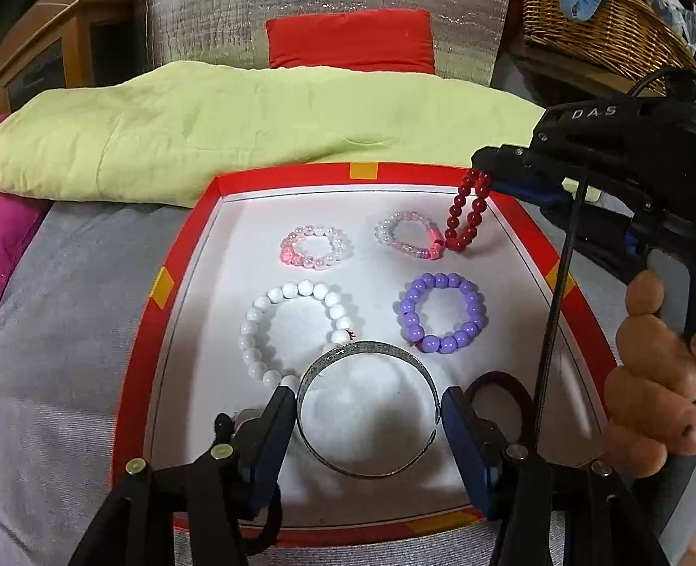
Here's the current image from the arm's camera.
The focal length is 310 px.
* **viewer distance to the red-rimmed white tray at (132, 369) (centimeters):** 12.0
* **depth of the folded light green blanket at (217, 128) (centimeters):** 23.9
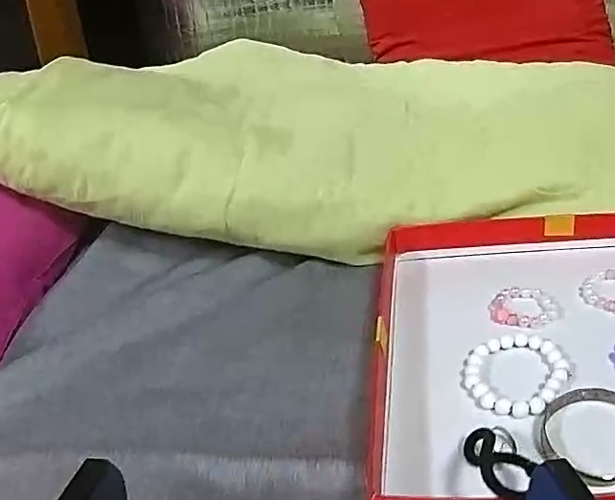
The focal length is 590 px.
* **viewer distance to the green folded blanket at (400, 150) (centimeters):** 47.7
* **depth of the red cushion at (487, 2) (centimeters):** 85.5
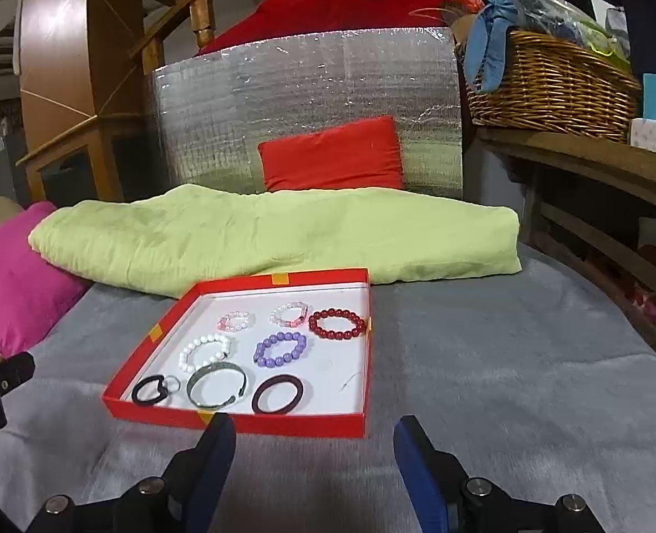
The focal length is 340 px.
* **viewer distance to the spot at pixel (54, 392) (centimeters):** 31.8
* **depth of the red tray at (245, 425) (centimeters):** 25.0
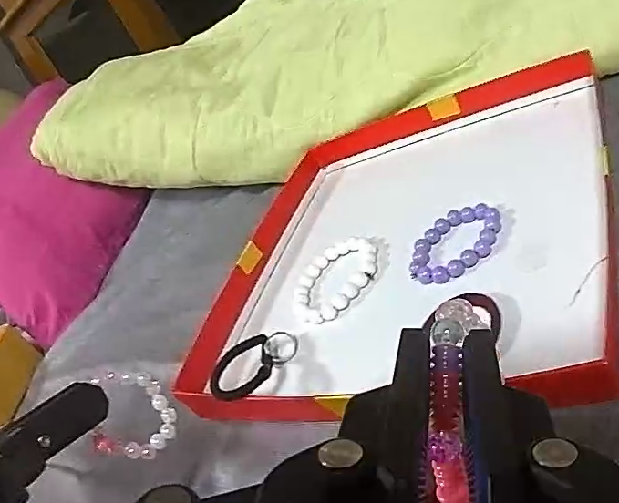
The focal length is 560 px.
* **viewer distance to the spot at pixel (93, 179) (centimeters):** 65.4
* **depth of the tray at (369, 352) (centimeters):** 30.4
